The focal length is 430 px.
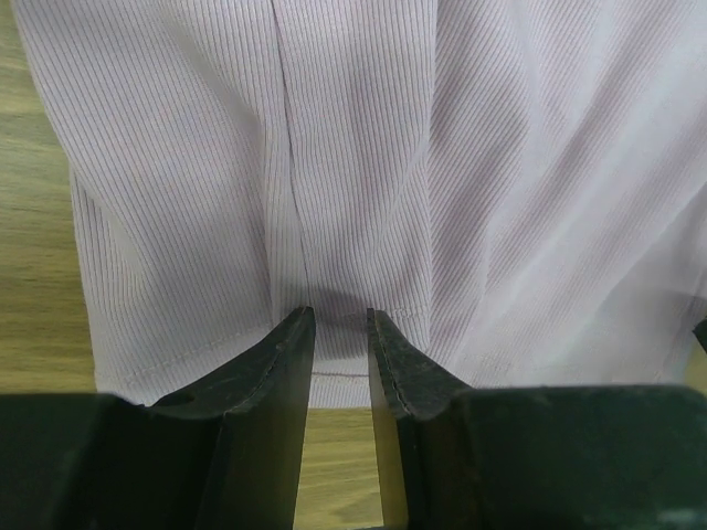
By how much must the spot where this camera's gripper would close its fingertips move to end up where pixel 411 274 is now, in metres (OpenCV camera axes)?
(0.026, -0.015, 0.009)

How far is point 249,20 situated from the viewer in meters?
0.11

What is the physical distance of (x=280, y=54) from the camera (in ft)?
0.39

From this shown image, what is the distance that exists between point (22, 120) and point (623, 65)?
0.20m

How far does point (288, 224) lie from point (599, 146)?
0.12 meters

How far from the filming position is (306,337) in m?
0.14

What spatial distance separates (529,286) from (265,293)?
11.5cm

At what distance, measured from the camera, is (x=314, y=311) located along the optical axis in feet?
0.53

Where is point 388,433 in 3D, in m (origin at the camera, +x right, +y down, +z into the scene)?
(0.005, 0.026, 0.069)

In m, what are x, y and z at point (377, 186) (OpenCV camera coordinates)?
(0.007, -0.028, 0.140)

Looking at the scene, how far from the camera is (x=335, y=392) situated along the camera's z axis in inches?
7.16

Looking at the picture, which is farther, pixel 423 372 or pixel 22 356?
pixel 22 356

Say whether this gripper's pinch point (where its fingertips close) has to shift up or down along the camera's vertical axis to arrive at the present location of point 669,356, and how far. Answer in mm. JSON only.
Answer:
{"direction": "down", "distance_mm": 29}

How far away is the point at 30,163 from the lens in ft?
0.39

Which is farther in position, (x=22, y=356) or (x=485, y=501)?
(x=22, y=356)

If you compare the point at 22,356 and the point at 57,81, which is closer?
the point at 57,81

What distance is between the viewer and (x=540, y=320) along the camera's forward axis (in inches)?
7.73

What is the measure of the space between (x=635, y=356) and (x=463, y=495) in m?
0.23

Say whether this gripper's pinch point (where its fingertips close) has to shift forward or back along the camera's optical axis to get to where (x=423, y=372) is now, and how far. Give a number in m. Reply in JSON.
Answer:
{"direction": "back", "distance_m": 0.061}

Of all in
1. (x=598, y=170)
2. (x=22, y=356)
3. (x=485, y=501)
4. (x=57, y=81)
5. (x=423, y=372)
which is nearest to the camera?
(x=485, y=501)

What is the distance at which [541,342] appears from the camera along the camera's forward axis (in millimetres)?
201

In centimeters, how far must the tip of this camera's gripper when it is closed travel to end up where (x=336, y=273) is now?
1.6

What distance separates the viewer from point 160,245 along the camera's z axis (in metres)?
0.13

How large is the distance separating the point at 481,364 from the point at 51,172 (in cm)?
18.0

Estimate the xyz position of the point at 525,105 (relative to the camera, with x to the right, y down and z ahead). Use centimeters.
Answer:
(5.6, -5.5, 14.3)

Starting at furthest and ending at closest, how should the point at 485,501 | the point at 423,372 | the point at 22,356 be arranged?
the point at 22,356, the point at 423,372, the point at 485,501

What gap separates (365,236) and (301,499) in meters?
0.14
